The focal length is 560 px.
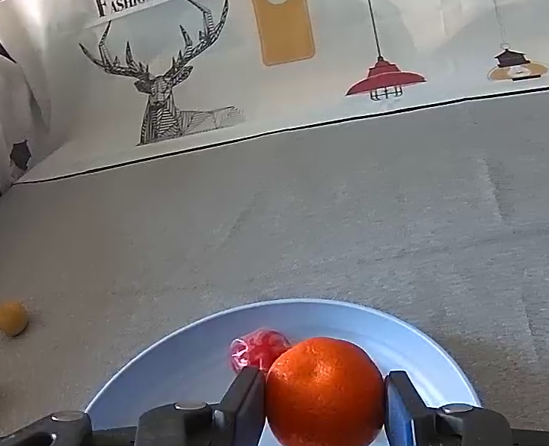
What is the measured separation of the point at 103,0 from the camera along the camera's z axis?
61.9cm

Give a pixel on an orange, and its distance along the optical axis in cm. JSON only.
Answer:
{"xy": [325, 398], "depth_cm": 12.2}

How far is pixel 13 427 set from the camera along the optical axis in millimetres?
308

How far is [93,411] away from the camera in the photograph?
0.264 meters

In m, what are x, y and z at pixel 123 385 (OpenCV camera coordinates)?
(-0.080, 0.084, 0.280)

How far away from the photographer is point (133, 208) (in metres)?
0.492

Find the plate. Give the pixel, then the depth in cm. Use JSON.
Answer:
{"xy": [428, 348], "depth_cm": 24.3}

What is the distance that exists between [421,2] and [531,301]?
1.284 feet

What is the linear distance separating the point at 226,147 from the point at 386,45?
8.10 inches

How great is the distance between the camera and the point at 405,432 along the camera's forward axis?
0.322 feet

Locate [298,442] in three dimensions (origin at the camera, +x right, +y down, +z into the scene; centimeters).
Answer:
(0.5, 5.1, 12.4)

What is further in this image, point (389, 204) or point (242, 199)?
point (242, 199)

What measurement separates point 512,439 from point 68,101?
0.680 m

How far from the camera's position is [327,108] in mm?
546

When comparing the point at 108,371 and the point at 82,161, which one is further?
the point at 82,161

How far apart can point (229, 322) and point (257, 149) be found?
0.253 m

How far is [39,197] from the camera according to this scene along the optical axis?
0.564 meters

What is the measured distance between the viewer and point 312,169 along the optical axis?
0.462 m

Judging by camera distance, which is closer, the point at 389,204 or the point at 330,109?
the point at 389,204
